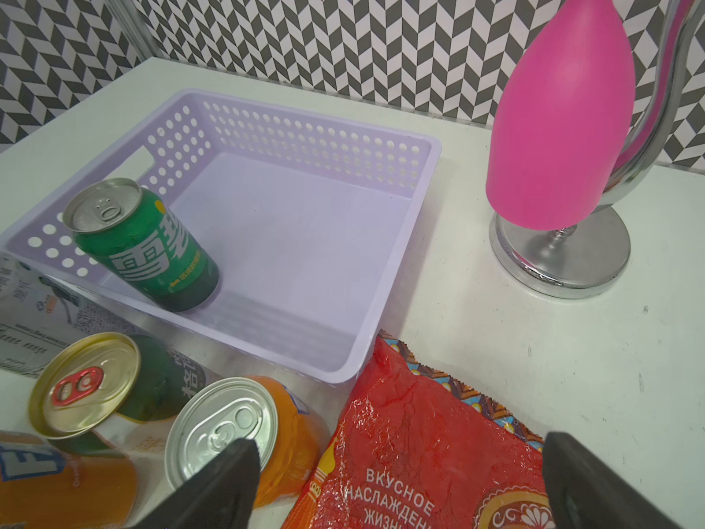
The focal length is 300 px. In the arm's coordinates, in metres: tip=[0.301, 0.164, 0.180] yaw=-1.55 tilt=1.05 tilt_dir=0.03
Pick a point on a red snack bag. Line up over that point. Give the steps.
Red snack bag: pixel (420, 463)
Going straight down, the gripper lands at: (388, 466)
Offset right in the picture: about 0.021 m
Offset up in the picture: about 0.002 m
Picture right, in the arm's axes = (cos(yaw), sin(yaw)) = (cos(-1.55), sin(-1.55)) = (0.021, -1.000)
Picture up, in the arm's axes = (-sin(yaw), cos(yaw)) = (1.000, 0.021)
Move = offset right * picture right + offset up * picture up = 0.021 * (0.021, -1.000) + 0.002 * (1.000, 0.021) = (0.002, -0.021) m
Target = tip + move = (0.301, 0.164) + (0.002, -0.021) = (0.303, 0.143) m
Length of the move = sqrt(0.002^2 + (-0.021)^2) = 0.021 m
Lined up already (within 0.02 m)? 0.021 >= 0.02, so no
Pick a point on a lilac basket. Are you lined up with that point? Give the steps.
Lilac basket: pixel (296, 191)
Going straight down, the gripper lands at: (388, 466)
Offset right in the picture: about -0.113 m
Offset up in the picture: about 0.280 m
Picture right, in the arm's axes = (cos(yaw), sin(yaw)) = (cos(-1.55), sin(-1.55)) = (0.021, -1.000)
Picture up, in the arm's axes = (-sin(yaw), cos(yaw)) = (1.000, 0.021)
Move = offset right * picture right + offset up * picture up = -0.113 * (0.021, -1.000) + 0.280 * (1.000, 0.021) = (0.278, 0.119) m
Target = tip + move = (0.301, 0.164) + (0.278, 0.119) = (0.579, 0.283) m
Length of the move = sqrt(0.278^2 + 0.119^2) = 0.302 m
Lined up (within 0.02 m)? 0.302 >= 0.02, so no
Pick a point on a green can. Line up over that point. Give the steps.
Green can: pixel (120, 221)
Going straight down, the gripper lands at: (388, 466)
Offset right in the picture: about -0.198 m
Offset up in the picture: about 0.140 m
Picture right, in the arm's axes = (cos(yaw), sin(yaw)) = (cos(-1.55), sin(-1.55)) = (0.021, -1.000)
Picture up, in the arm's axes = (-sin(yaw), cos(yaw)) = (1.000, 0.021)
Move = offset right * picture right + offset up * picture up = -0.198 * (0.021, -1.000) + 0.140 * (1.000, 0.021) = (0.136, 0.201) m
Target = tip + move = (0.301, 0.164) + (0.136, 0.201) = (0.437, 0.365) m
Length of the move = sqrt(0.136^2 + 0.201^2) = 0.243 m
Lined up already (within 0.02 m)? 0.243 >= 0.02, so no
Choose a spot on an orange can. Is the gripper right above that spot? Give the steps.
Orange can: pixel (44, 474)
Going straight down, the gripper lands at: (388, 466)
Offset right in the picture: about -0.198 m
Offset up in the picture: about -0.007 m
Picture right, in the arm's axes = (cos(yaw), sin(yaw)) = (cos(-1.55), sin(-1.55)) = (0.021, -1.000)
Picture up, in the arm's axes = (-sin(yaw), cos(yaw)) = (1.000, 0.021)
Move = offset right * picture right + offset up * picture up = -0.198 * (0.021, -1.000) + (-0.007) * (1.000, 0.021) = (-0.011, 0.198) m
Target = tip + move = (0.301, 0.164) + (-0.011, 0.198) = (0.290, 0.362) m
Length of the move = sqrt((-0.011)^2 + 0.198^2) = 0.198 m
Lined up (within 0.02 m)? 0.198 >= 0.02, so no
